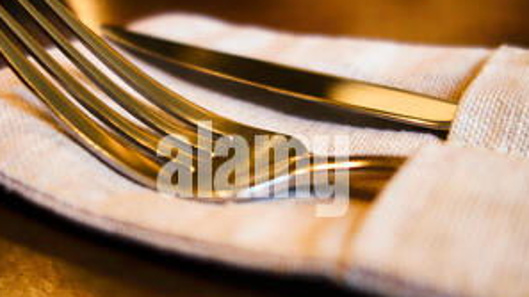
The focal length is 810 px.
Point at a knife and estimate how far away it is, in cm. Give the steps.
Location: (296, 82)
Edges: (104, 32), (453, 118)
Apparent span = sqrt((453 - 104)**2 + (118 - 32)**2) = 359 px
True span ~ 7.8 cm
Distance from the camera = focal length * true span / apparent span = 810 * 7.8 / 359 = 17.6 cm
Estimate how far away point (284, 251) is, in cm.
13.1
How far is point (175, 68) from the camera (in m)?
0.193
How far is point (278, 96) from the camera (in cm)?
18.3
